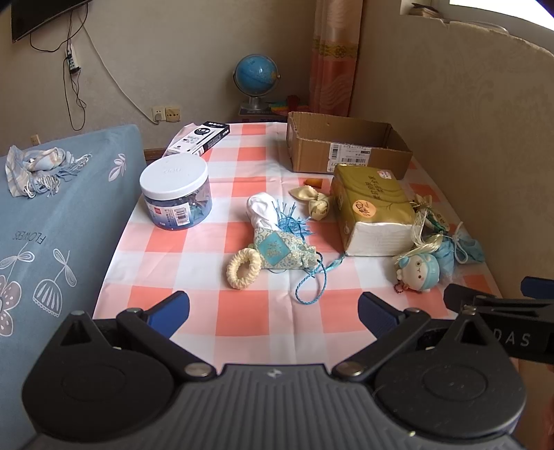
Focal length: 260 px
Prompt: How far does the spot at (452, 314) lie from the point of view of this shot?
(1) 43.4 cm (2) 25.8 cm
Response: 2

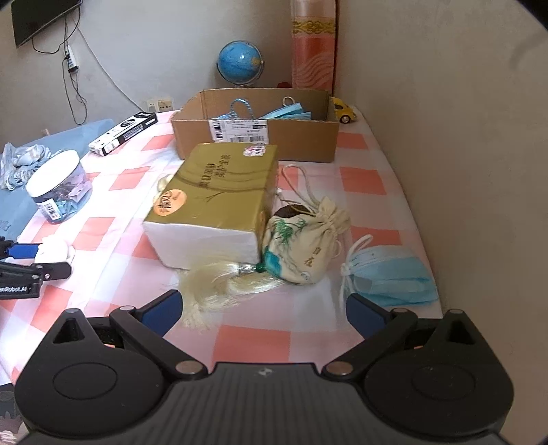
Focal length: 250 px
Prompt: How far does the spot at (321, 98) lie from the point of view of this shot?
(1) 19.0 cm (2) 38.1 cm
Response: 2

